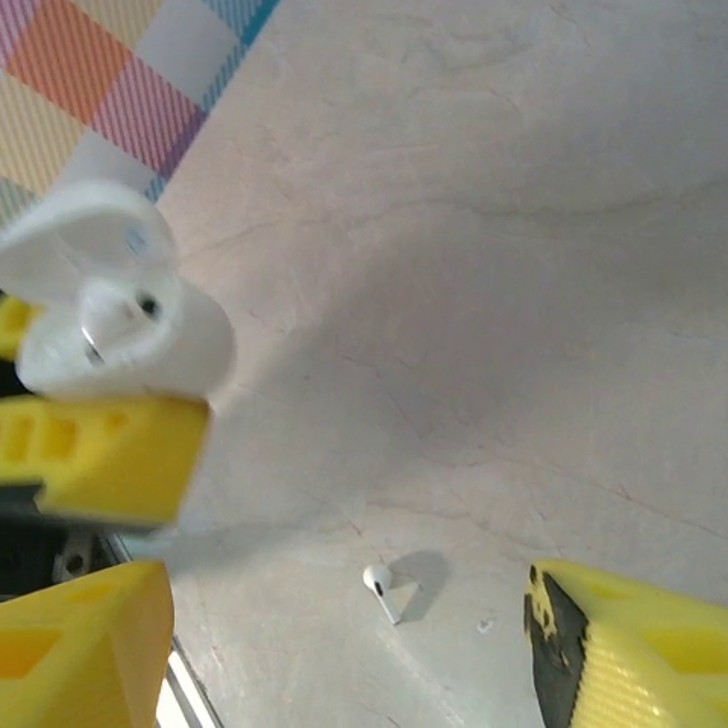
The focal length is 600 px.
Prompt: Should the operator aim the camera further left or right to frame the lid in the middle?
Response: left

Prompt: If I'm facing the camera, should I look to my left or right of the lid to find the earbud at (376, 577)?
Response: left

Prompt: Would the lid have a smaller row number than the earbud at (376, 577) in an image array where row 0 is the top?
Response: yes

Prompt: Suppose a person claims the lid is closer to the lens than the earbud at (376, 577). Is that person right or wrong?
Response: right

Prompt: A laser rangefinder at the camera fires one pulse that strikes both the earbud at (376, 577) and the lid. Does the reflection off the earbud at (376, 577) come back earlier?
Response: no

